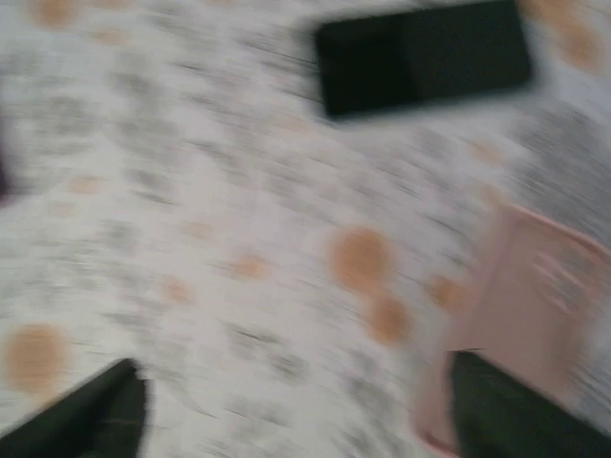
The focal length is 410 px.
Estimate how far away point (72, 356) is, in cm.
24.1
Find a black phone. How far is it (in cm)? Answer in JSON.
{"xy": [446, 52], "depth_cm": 25.8}
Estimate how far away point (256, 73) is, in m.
0.26
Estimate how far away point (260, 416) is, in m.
0.24
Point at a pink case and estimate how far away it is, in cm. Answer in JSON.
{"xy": [538, 281], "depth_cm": 25.0}
